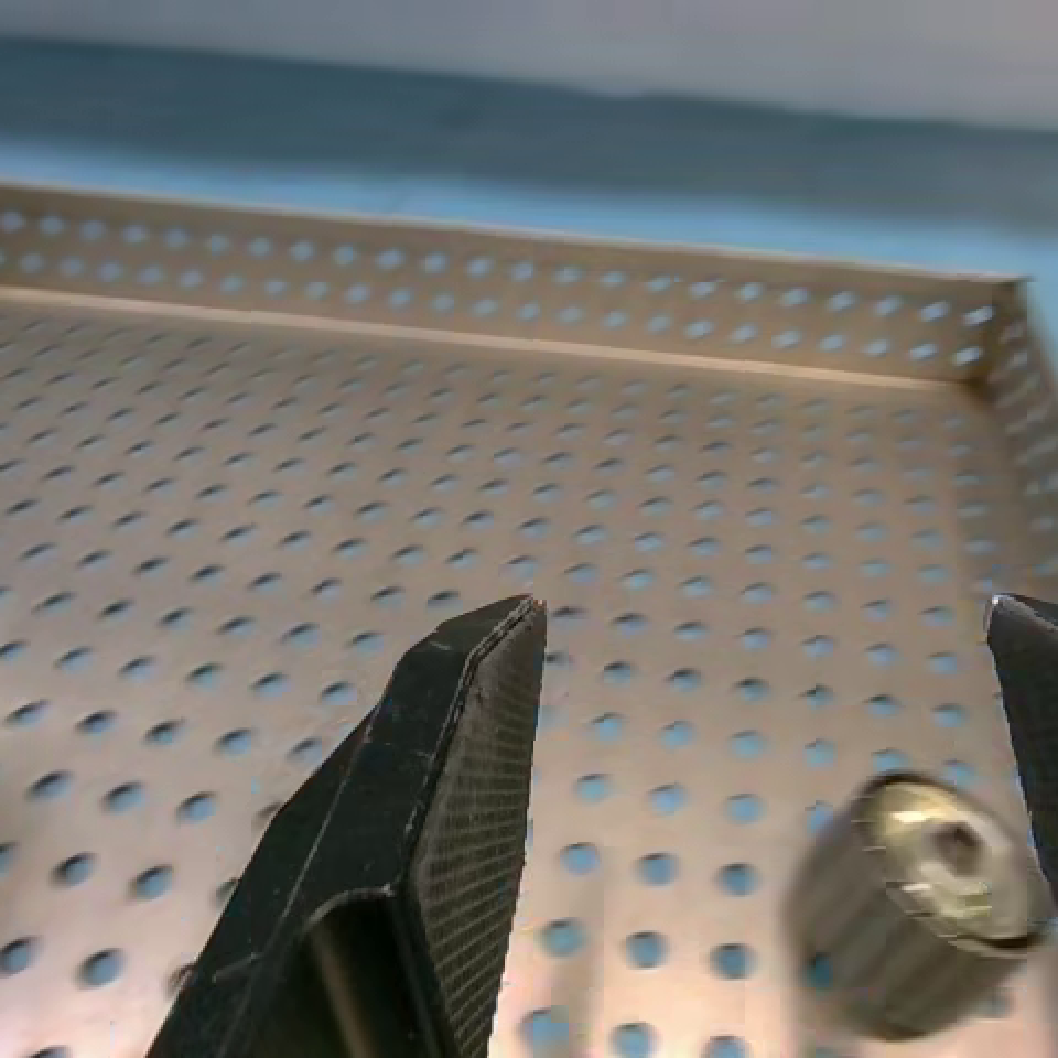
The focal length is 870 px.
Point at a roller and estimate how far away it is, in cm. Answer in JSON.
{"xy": [922, 900], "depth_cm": 13.4}
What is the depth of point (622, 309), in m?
0.303
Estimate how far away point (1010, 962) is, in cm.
13.1
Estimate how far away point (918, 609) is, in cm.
21.3
